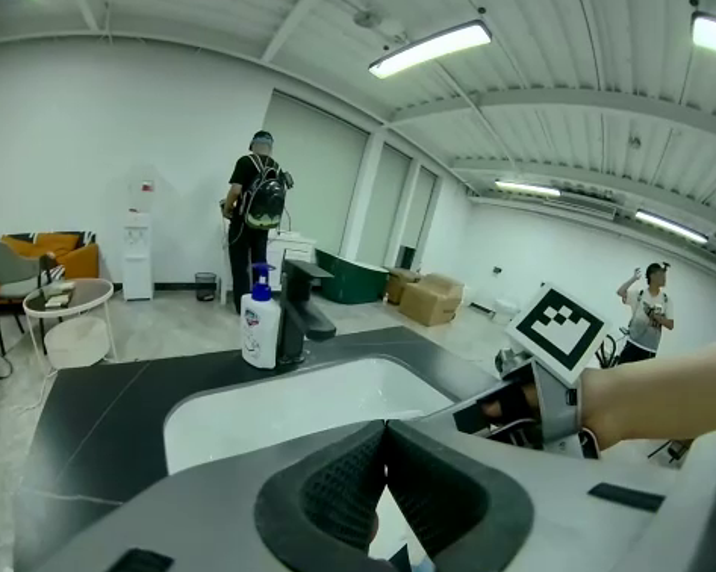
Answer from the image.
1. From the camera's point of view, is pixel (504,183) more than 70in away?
yes
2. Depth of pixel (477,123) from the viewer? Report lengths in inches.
105.1in
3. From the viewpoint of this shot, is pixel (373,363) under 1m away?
yes
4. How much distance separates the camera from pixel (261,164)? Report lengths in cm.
188.3cm
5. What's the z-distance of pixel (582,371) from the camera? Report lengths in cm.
11.0cm
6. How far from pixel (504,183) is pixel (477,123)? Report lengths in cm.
171.5cm
